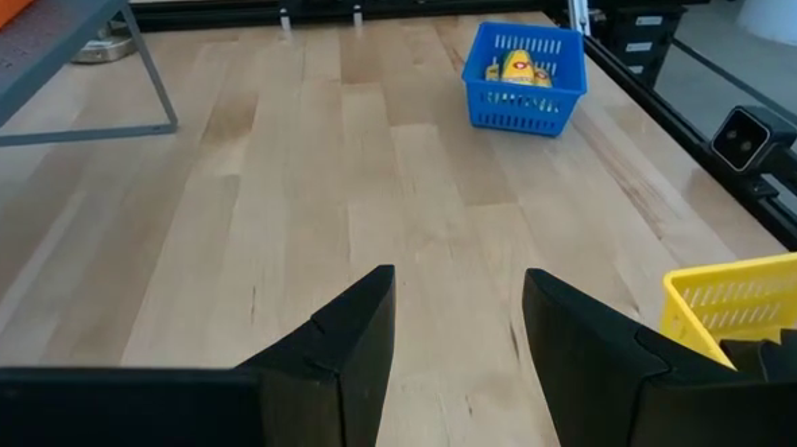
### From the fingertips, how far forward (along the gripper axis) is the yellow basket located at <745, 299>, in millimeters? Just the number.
125

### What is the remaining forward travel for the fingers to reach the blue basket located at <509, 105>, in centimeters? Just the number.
32.2

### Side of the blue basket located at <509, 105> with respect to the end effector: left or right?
right

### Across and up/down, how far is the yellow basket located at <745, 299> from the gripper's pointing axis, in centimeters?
right: 18.4 / down: 8.3

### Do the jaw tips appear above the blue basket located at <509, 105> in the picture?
no

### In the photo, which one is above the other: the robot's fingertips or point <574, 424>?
the robot's fingertips

